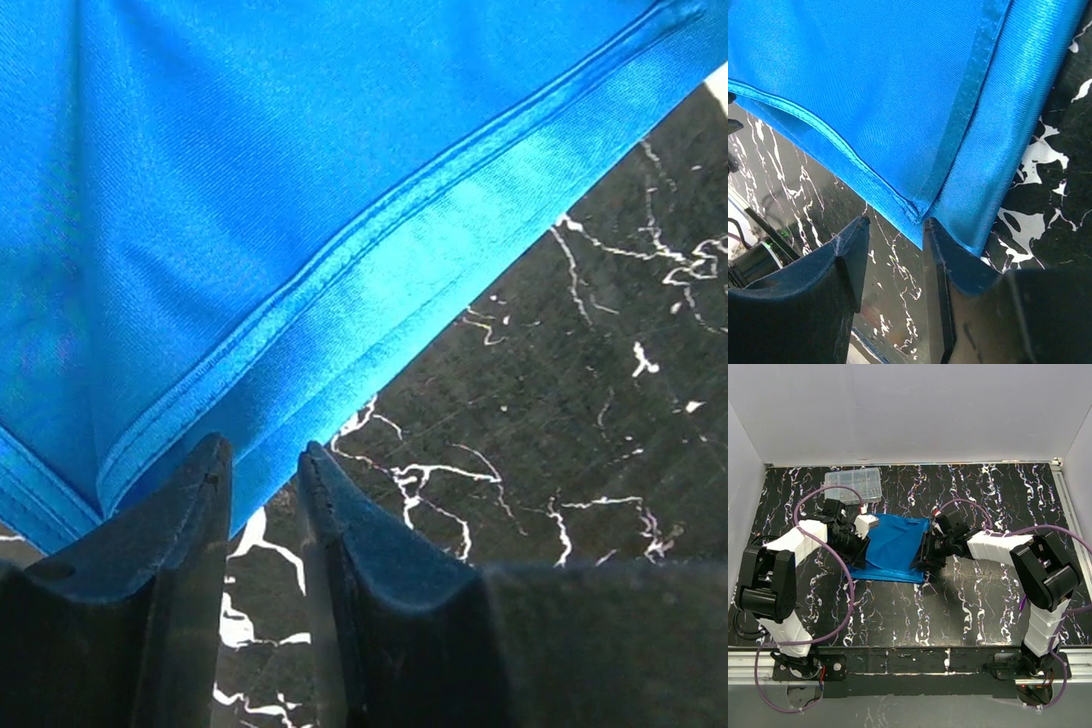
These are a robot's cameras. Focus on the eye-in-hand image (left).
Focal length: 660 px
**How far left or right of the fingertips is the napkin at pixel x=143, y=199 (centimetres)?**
2.5 centimetres left

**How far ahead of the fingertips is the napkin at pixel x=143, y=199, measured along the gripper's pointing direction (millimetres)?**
Approximately 36 millimetres

